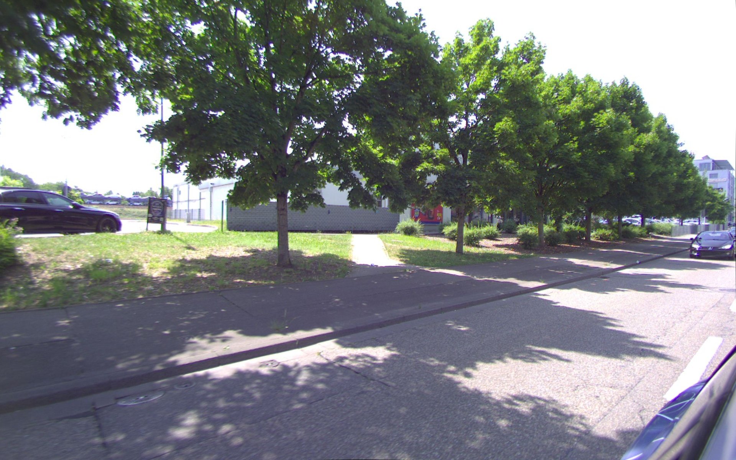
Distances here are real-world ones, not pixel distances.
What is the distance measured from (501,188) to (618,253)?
8.68 m

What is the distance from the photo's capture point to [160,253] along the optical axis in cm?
1040

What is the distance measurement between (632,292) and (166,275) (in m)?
10.6

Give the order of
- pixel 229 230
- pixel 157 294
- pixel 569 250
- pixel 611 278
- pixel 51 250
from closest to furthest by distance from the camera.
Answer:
pixel 157 294 < pixel 51 250 < pixel 611 278 < pixel 229 230 < pixel 569 250

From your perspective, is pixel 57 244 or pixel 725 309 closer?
pixel 725 309

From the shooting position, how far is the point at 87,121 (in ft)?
29.7

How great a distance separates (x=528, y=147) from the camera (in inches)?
596

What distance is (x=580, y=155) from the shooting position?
1770 centimetres

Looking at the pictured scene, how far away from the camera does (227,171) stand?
1191 centimetres

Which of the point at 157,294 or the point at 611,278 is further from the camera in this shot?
the point at 611,278

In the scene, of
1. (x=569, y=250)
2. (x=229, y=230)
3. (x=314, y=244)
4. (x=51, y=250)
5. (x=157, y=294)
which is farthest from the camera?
(x=569, y=250)

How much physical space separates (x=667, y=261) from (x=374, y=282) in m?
15.3

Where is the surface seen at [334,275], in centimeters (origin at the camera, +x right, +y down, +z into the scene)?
(-73, 118, 951)

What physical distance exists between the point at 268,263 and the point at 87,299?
15.0 feet

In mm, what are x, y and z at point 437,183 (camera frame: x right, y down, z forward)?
(2818, -1530, 14489)

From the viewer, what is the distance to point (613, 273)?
1265 centimetres

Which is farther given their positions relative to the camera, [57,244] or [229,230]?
[229,230]

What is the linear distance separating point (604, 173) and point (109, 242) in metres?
19.4

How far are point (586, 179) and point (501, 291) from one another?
12.1 m

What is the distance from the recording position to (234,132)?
713 cm

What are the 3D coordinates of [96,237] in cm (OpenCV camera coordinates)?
(-783, 33, 1118)

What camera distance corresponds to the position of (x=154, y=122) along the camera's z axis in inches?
283

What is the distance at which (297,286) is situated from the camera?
7899 millimetres
